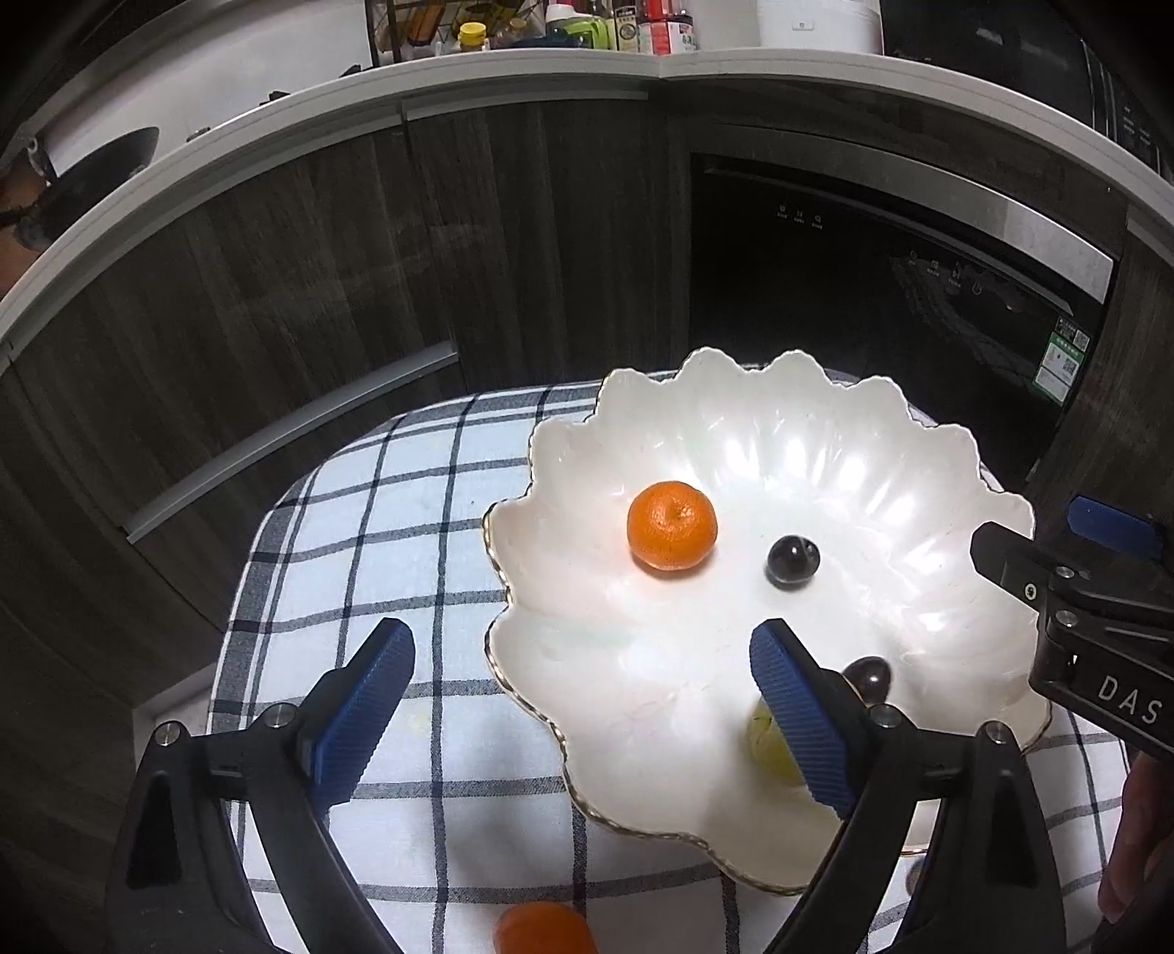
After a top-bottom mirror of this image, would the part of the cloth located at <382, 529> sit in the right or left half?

left

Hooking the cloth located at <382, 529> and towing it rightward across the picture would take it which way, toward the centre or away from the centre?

toward the centre

